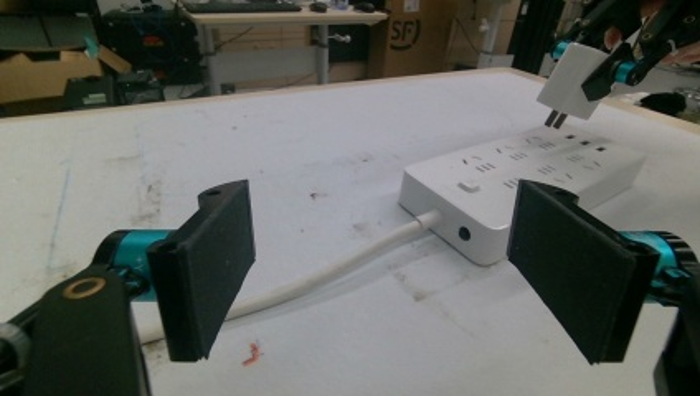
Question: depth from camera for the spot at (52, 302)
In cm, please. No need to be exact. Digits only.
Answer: 6

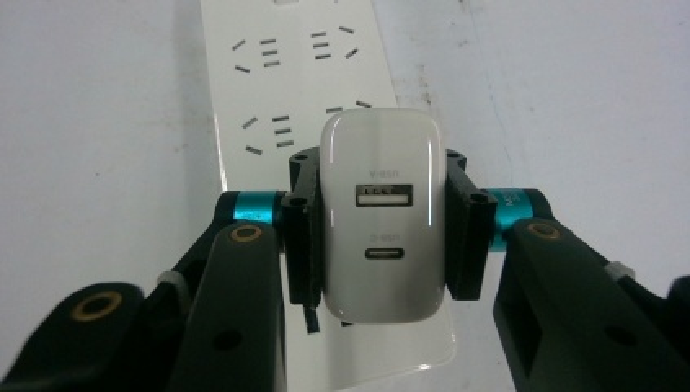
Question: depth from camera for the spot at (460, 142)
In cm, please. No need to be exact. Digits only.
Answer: 20

